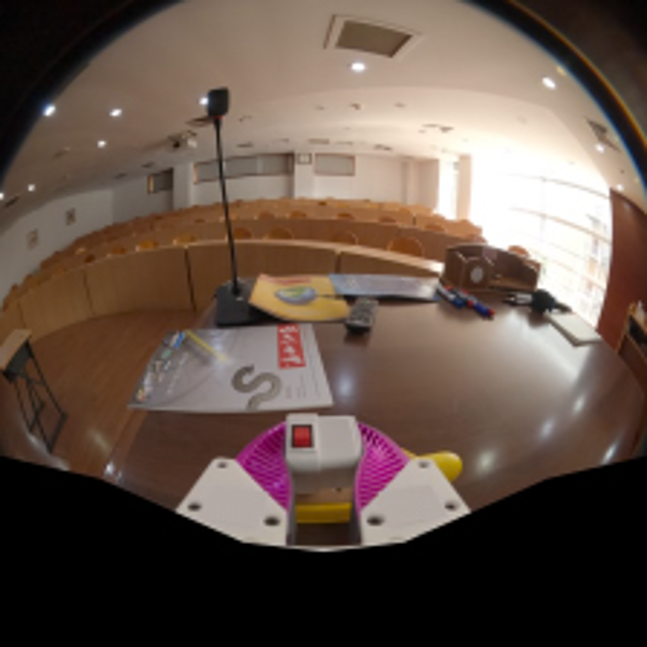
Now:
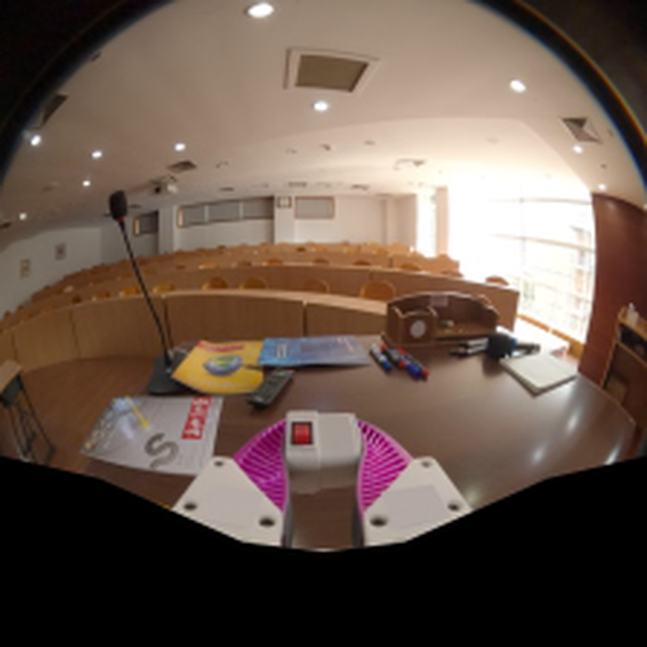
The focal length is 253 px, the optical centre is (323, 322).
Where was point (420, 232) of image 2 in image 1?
[441, 196]
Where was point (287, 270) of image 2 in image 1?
[312, 222]
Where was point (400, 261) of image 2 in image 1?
[423, 221]
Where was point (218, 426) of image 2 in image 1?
[319, 351]
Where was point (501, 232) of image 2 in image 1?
[521, 205]
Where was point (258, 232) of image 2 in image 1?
[276, 187]
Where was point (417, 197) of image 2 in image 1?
[439, 162]
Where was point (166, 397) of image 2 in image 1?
[240, 327]
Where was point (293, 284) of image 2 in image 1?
[318, 236]
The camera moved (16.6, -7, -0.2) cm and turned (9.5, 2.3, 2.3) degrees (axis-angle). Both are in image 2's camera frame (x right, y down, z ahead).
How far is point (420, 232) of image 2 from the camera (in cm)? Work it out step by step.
Match in image 1: (441, 196)
Lens distortion: too large to triangulate
Depth ~ 613.2 cm
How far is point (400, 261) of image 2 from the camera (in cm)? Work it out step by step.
Match in image 1: (423, 221)
Lens distortion: too large to triangulate
Depth ~ 393.4 cm
